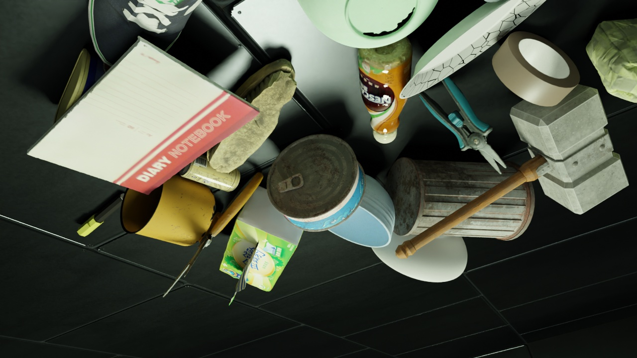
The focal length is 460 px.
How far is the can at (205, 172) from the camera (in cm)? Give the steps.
Edge pixels: (187, 165), (239, 183)
Real size parallel to the image plane ≈ 7.8 cm
Size in pixels = √((239 - 187)² + (183 - 165)²) = 55 px
Depth = focal length · real size / size in pixels = 460 · 7.8 / 55 = 65.2 cm
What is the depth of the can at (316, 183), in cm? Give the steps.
Edge pixels: (266, 183), (365, 183)
Real size parallel to the image plane ≈ 13.6 cm
Size in pixels = 365 - 266 = 99 px
Depth = focal length · real size / size in pixels = 460 · 13.6 / 99 = 63.2 cm
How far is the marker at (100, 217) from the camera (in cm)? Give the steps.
Edge pixels: (78, 234), (124, 196)
Real size parallel to the image plane ≈ 9.5 cm
Size in pixels = √((124 - 78)² + (234 - 196)²) = 60 px
Depth = focal length · real size / size in pixels = 460 · 9.5 / 60 = 72.8 cm
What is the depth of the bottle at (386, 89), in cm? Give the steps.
Edge pixels: (382, 46), (391, 142)
Real size parallel to the image plane ≈ 11.8 cm
Size in pixels = √((391 - 382)² + (142 - 46)²) = 96 px
Depth = focal length · real size / size in pixels = 460 · 11.8 / 96 = 56.5 cm
